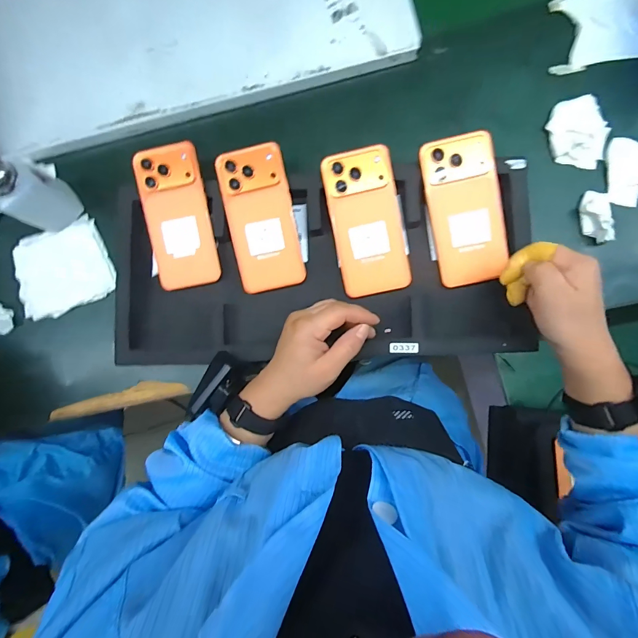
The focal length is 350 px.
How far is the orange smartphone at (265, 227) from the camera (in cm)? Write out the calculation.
Edge pixels: (244, 148), (278, 288)
Physical size parallel to the image plane ≈ 16.9 cm
Size in pixels = √((278 − 244)² + (288 − 148)²) = 144 px
Depth = focal length × physical size / size in pixels = 350 × 16.9 / 144 = 41.1 cm
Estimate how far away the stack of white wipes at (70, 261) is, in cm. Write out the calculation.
Edge pixels: (18, 296), (111, 261)
Physical size parallel to the image plane ≈ 12.8 cm
Size in pixels = √((111 − 18)² + (296 − 261)²) = 99 px
Depth = focal length × physical size / size in pixels = 350 × 12.8 / 99 = 45.3 cm
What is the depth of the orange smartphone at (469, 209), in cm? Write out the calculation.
Edge pixels: (453, 136), (477, 283)
Physical size parallel to the image plane ≈ 16.7 cm
Size in pixels = √((477 − 453)² + (283 − 136)²) = 149 px
Depth = focal length × physical size / size in pixels = 350 × 16.7 / 149 = 39.2 cm
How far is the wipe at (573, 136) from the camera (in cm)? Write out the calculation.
Edge pixels: (586, 94), (586, 170)
Physical size parallel to the image plane ≈ 8.8 cm
Size in pixels = 170 − 94 = 76 px
Depth = focal length × physical size / size in pixels = 350 × 8.8 / 76 = 40.5 cm
